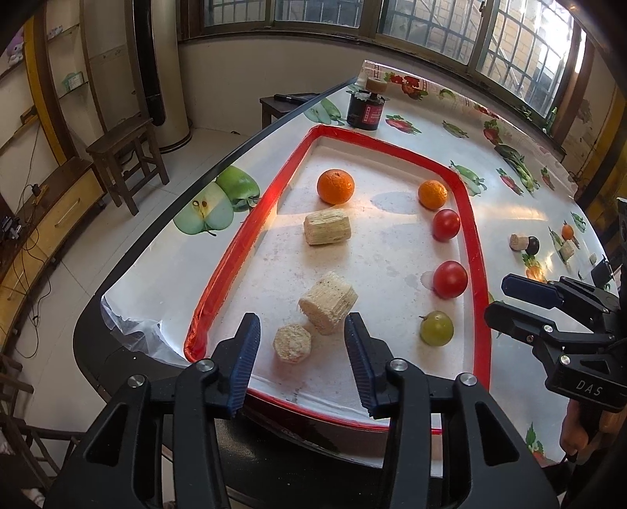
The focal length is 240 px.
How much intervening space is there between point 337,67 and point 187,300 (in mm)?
1480

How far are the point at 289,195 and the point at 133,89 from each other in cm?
197.8

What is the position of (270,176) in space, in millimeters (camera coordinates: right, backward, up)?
(-32, -246, 85)

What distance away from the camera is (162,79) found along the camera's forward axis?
3.641 feet

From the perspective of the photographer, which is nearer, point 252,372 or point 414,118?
point 252,372

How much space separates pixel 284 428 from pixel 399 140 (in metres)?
0.418

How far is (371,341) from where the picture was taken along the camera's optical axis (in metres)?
0.092

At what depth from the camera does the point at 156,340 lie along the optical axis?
0.132m

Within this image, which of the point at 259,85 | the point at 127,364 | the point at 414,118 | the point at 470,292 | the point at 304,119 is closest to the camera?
the point at 127,364

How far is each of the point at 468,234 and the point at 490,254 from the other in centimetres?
5.3

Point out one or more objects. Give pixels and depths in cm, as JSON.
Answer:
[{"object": "dark jar", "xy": [364, 109], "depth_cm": 32.8}, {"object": "red-rimmed white tray", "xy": [475, 250], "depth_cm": 19.4}, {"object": "green grape", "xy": [436, 328], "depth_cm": 14.7}]

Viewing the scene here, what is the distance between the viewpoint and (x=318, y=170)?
0.265 m

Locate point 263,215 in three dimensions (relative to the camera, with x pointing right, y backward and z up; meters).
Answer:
(-0.031, -0.196, 0.034)

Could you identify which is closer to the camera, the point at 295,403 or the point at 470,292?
the point at 295,403

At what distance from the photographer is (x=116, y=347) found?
13.2 centimetres

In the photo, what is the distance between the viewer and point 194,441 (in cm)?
4.4

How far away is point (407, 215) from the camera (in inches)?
9.37

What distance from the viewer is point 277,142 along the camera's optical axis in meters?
0.266
